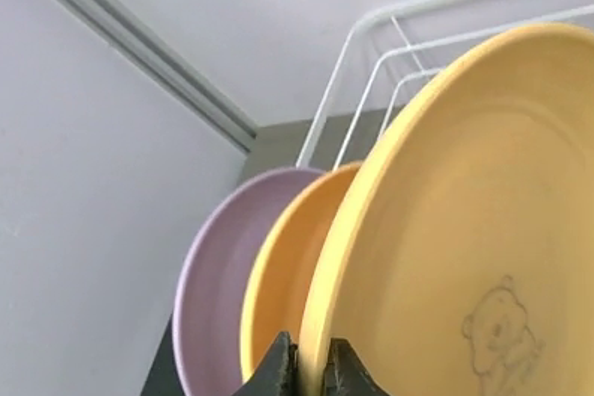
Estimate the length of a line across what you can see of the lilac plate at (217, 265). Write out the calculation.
True size ≈ 14.4 cm
Opposite edges: (185, 393), (269, 172)
Size in the image = sqrt((269 - 185)^2 + (393 - 172)^2) = 236 px
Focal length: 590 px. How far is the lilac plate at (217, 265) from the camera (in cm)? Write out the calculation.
Depth = focal length * true size / size in the image = 590 * 14.4 / 236 = 36.0 cm
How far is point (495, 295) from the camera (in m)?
0.189
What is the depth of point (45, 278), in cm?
58.0
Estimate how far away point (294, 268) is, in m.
0.300
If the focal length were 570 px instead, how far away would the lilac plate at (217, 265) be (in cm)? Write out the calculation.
Depth = focal length * true size / size in the image = 570 * 14.4 / 236 = 34.8 cm
